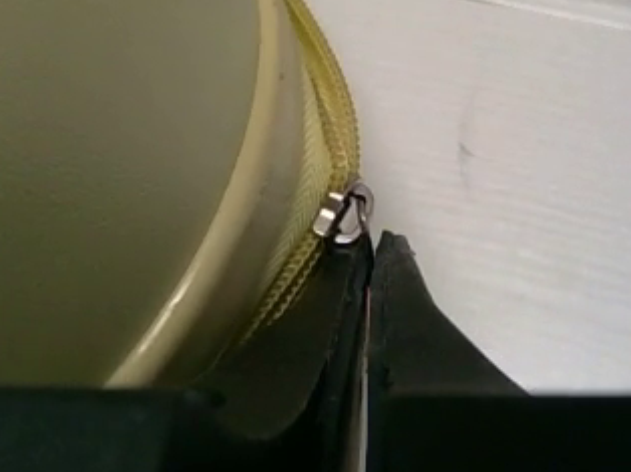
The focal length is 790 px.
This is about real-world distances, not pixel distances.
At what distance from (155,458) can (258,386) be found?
0.158 feet

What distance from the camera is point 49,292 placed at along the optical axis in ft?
0.35

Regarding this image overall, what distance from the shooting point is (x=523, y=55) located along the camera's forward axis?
10.80 inches

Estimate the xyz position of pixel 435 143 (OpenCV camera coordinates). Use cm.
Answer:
(4.1, -3.2, 26.6)

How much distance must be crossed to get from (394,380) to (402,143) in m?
0.19

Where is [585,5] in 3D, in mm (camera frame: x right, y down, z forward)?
(104, -89, 289)

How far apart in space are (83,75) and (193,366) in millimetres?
44

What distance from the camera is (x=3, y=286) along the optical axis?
10.2 cm

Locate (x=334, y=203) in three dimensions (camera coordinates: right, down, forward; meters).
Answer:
(0.004, -0.006, 0.136)

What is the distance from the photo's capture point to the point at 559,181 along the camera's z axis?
0.25 metres

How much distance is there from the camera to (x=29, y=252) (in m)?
0.10

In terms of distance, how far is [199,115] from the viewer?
0.11 meters

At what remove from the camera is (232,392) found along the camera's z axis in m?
0.08

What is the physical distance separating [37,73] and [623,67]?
22.7 centimetres

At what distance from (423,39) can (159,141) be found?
19.7 cm

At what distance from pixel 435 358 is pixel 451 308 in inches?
6.09

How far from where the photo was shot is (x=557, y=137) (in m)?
0.26

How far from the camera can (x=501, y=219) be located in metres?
0.25
